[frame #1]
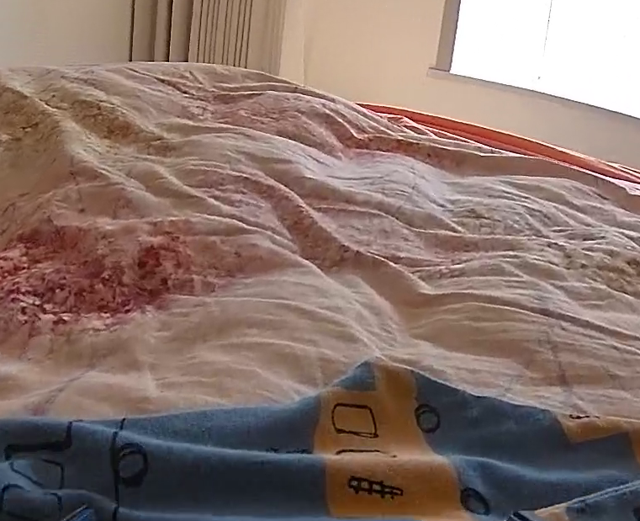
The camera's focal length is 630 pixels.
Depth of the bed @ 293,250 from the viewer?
It's about 34.2 centimetres away.
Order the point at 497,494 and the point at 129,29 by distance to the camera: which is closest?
Should be the point at 497,494.
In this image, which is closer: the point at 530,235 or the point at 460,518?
Looks like the point at 460,518.
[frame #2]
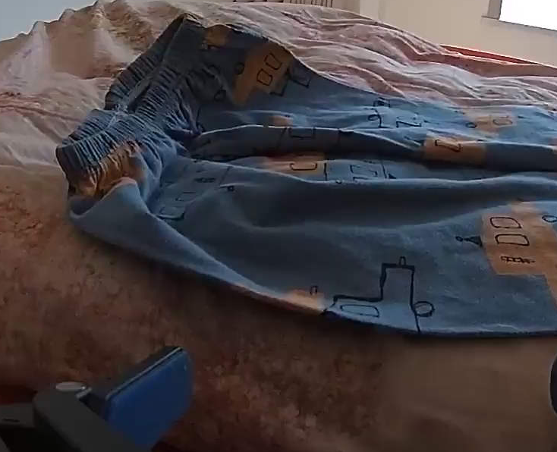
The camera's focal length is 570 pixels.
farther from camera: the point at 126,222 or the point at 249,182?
The point at 249,182, it's more distant.
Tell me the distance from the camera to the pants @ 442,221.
Somewhere near 27.5 centimetres.
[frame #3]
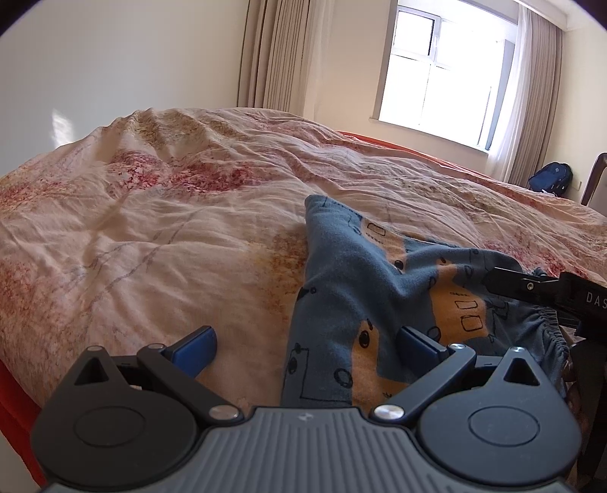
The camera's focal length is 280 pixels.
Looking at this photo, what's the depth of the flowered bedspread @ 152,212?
I'd estimate 25.6 centimetres.
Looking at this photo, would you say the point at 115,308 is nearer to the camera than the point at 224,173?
yes
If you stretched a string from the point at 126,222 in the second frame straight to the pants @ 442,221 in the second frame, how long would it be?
approx 15.3 centimetres
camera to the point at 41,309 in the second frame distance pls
Roughly 24.2 centimetres.
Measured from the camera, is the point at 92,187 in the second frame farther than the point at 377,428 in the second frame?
yes
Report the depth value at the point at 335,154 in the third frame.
Close to 50.0 centimetres.
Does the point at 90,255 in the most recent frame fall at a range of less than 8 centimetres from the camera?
no
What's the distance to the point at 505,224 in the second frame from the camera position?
Its depth is about 27.3 centimetres.
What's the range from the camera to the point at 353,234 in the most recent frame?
Around 18.4 centimetres.
